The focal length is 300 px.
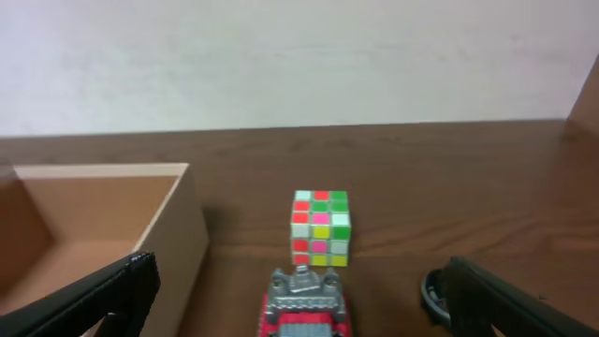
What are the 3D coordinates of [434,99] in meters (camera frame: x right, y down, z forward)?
(0.266, -0.130, 0.582)

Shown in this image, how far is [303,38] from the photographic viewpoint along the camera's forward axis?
0.529 meters

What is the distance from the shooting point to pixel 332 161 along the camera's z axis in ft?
1.615

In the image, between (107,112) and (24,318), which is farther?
(107,112)

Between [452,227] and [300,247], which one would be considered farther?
[452,227]

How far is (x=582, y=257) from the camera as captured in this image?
0.304 metres

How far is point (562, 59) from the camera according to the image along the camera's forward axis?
0.541 m

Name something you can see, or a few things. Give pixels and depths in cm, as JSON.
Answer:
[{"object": "colour cube", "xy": [320, 227], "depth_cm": 28.3}, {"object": "truck", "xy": [308, 304], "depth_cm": 20.3}]

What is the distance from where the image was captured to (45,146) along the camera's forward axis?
1.917 feet

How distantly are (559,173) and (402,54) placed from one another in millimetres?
303

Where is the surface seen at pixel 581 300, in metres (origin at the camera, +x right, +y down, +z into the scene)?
(0.251, 0.117, 0.266)

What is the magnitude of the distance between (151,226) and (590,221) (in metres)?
0.464

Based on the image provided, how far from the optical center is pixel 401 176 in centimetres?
44.6

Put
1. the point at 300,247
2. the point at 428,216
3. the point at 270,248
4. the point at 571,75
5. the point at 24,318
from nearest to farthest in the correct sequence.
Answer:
the point at 24,318 < the point at 300,247 < the point at 270,248 < the point at 428,216 < the point at 571,75

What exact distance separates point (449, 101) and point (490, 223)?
12.13 inches

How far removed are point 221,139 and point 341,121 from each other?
0.778ft

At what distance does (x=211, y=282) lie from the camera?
297mm

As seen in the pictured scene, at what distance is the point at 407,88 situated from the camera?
57.2cm
